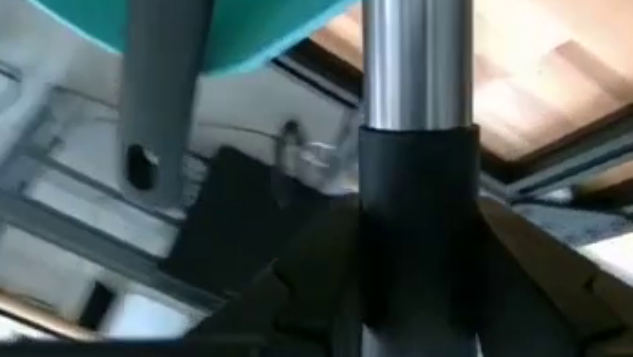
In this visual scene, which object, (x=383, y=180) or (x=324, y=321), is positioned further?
(x=383, y=180)

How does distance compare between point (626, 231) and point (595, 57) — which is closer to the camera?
point (595, 57)

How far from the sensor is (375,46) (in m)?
0.09

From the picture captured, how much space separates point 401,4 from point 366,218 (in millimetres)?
33

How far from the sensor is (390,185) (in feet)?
0.30

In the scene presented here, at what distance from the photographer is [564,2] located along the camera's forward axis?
0.860ft

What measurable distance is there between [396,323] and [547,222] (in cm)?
32.9

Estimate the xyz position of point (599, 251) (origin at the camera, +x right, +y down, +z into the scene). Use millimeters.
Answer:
(198, 51, 405)

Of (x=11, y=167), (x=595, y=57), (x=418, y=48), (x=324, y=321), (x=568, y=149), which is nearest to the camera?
(x=324, y=321)

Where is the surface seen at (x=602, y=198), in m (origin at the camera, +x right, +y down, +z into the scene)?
(0.183, 0.013, 0.367)

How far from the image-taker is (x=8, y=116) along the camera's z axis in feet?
8.09

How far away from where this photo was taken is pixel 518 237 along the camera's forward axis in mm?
84

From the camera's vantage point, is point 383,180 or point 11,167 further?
point 11,167

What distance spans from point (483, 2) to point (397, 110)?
0.22 metres

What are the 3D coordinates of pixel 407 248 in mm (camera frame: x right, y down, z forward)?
(14, 10, 90)

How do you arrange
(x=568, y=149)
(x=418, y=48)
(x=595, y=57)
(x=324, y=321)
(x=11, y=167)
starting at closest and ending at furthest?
(x=324, y=321)
(x=418, y=48)
(x=595, y=57)
(x=568, y=149)
(x=11, y=167)

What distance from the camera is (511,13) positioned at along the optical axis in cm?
27.9

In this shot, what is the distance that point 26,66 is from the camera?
2.30m

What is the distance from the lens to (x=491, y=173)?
392 mm

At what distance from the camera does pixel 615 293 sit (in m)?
0.07

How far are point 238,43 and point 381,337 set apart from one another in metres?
0.12

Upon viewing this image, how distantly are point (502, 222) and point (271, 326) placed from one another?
4.3 centimetres
